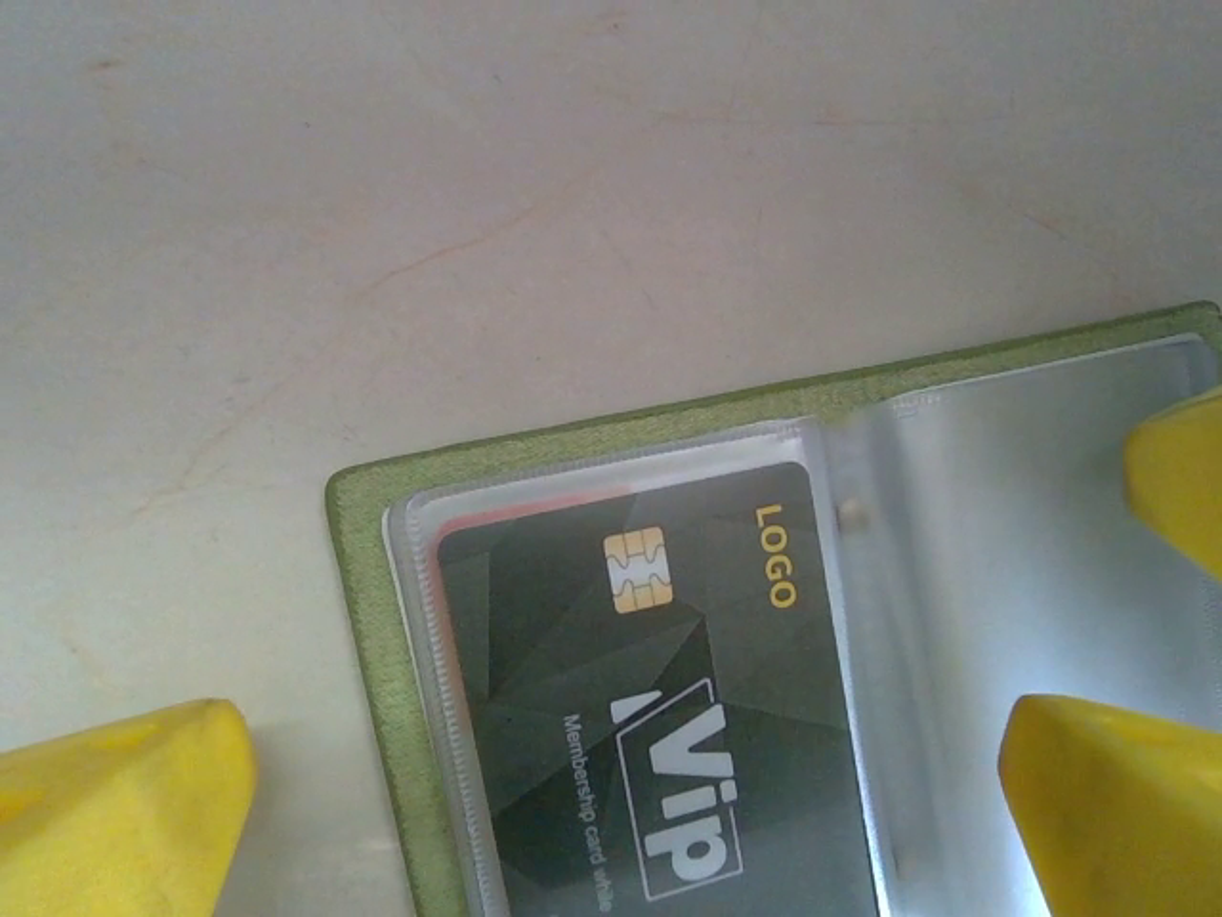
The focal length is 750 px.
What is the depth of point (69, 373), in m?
0.099
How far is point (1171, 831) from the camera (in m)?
0.066
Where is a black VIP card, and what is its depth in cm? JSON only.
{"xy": [646, 640], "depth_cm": 10.5}
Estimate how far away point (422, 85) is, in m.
0.108
